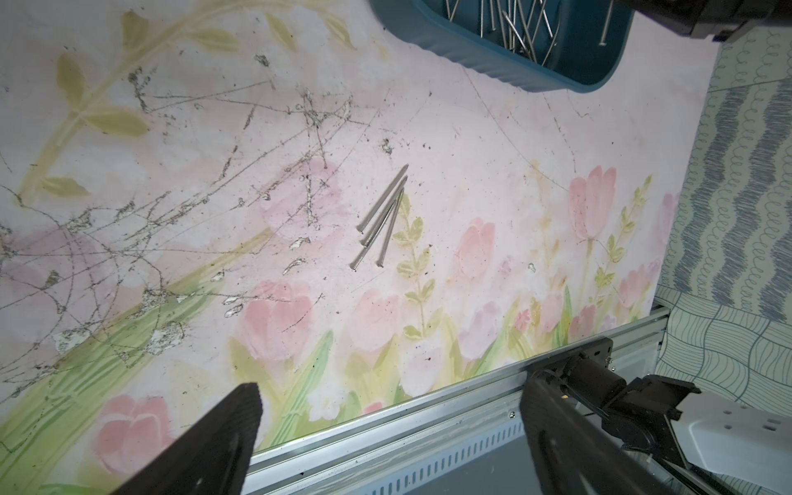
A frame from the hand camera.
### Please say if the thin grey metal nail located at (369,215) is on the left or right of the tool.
Left

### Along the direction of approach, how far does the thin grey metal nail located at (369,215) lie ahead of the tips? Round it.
18 cm

